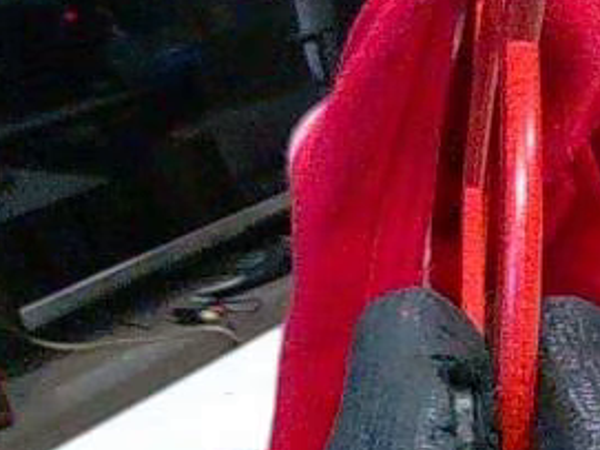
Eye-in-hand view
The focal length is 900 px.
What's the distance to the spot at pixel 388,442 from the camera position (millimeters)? It's 65 mm away.
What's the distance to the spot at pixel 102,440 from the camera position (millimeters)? It's 645 mm away.
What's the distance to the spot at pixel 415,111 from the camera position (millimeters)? It's 152 mm away.
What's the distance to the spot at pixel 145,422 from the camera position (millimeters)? It's 647 mm away.
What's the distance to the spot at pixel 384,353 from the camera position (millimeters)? It's 76 mm away.
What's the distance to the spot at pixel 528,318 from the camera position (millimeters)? It's 75 mm away.
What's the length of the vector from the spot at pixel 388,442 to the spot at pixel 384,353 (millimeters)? 12 mm
